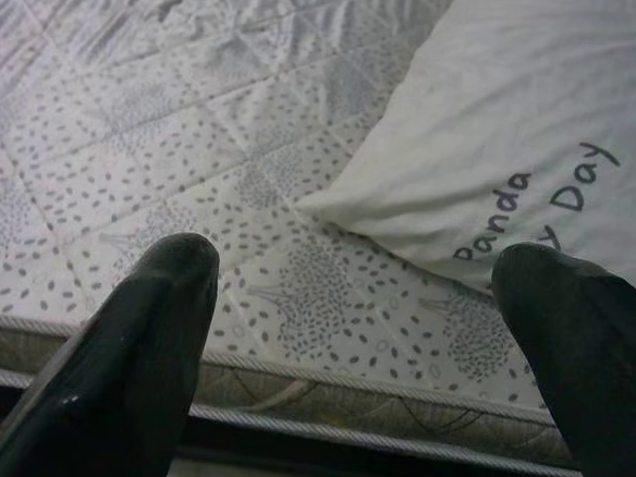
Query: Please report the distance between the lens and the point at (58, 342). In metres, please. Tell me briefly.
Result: Close to 0.374 m.
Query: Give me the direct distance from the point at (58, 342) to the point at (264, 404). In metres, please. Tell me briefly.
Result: Close to 0.180 m.
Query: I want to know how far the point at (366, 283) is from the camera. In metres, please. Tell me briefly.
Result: 0.413 m.
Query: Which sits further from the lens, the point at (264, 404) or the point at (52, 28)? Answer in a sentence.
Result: I think the point at (52, 28).
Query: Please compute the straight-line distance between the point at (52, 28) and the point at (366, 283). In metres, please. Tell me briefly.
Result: About 0.490 m apart.
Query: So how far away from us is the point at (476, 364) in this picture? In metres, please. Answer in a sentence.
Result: I'd say 0.389 m.
